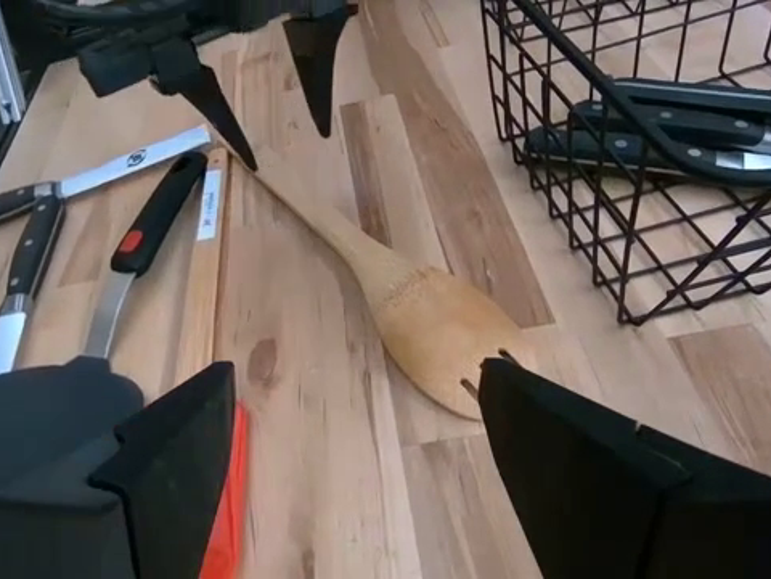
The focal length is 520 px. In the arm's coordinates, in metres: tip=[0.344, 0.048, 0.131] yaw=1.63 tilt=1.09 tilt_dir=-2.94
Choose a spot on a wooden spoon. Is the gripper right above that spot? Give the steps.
Wooden spoon: pixel (444, 327)
Going straight down, the gripper lands at: (432, 551)
Error right in the image ~ 0.021 m
Error up in the image ~ 0.102 m
Image right, in the arm's axes = (cos(yaw), sin(yaw)) = (cos(1.63), sin(1.63)) = (-0.059, 0.998)
Image up, in the arm's axes = (-sin(yaw), cos(yaw)) = (-0.998, -0.059)
Move = error right * image right + error up * image up = 0.021 * (-0.059, 0.998) + 0.102 * (-0.998, -0.059) = (-0.103, 0.015) m
Target = tip + move = (0.344, 0.048) + (-0.103, 0.015) = (0.241, 0.063) m
Length of the move = sqrt((-0.103)**2 + 0.015**2) = 0.104 m
Lined up (within 0.02 m)? 0.104 >= 0.02, so no
